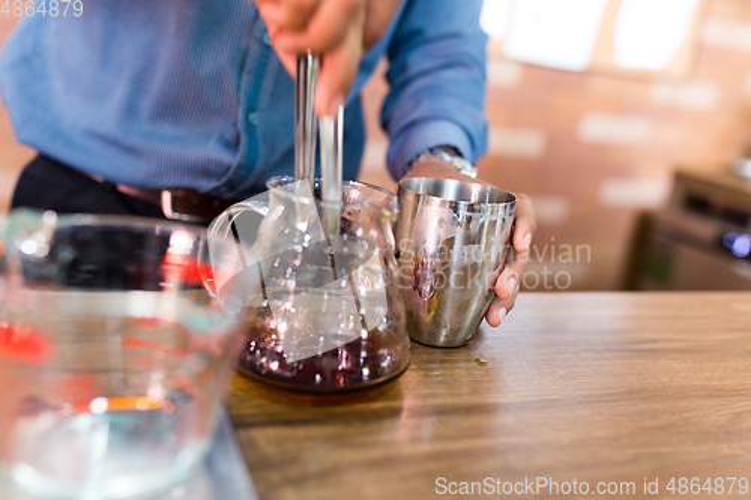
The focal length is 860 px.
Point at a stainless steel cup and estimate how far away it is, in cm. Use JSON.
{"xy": [451, 256], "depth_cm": 60.4}
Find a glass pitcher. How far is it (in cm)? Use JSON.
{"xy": [317, 286], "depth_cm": 55.4}
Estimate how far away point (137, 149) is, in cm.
84.5
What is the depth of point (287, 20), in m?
0.512
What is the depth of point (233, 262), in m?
0.502
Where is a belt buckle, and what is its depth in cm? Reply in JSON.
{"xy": [174, 212], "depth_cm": 86.2}
